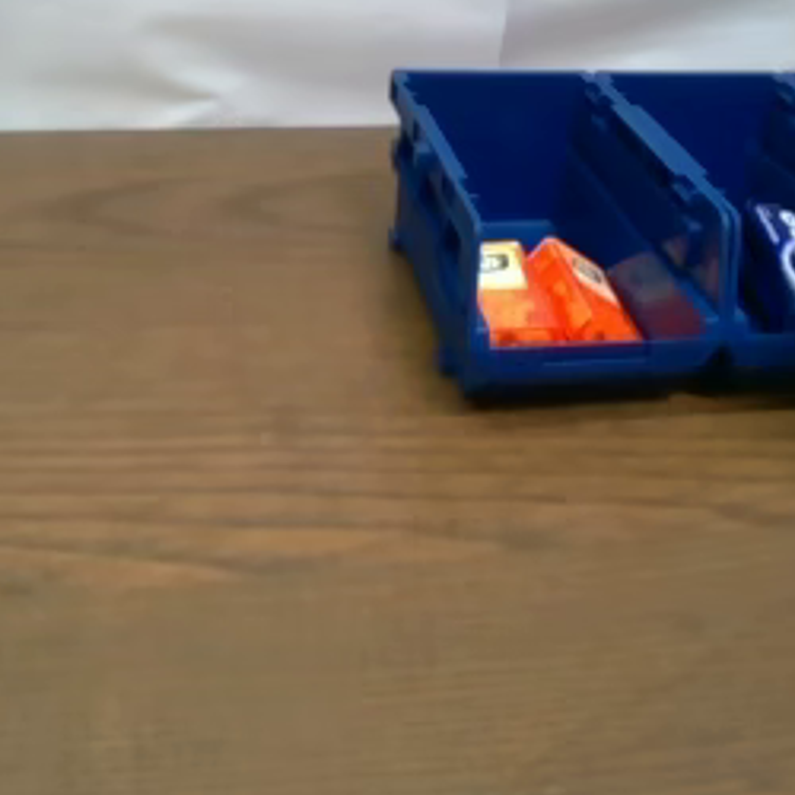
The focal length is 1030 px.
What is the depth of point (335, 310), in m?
0.456
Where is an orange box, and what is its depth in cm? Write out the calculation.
Location: (570, 278)
Edge pixels: (545, 239), (608, 342)
Size in pixels = √((608 − 545)² + (342 − 239)²) = 121 px
Real size ≈ 5.2 cm
Depth = focal length × real size / size in pixels = 1030 × 5.2 / 121 = 44.3 cm
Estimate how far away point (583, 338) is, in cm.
40.6
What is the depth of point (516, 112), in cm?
49.9
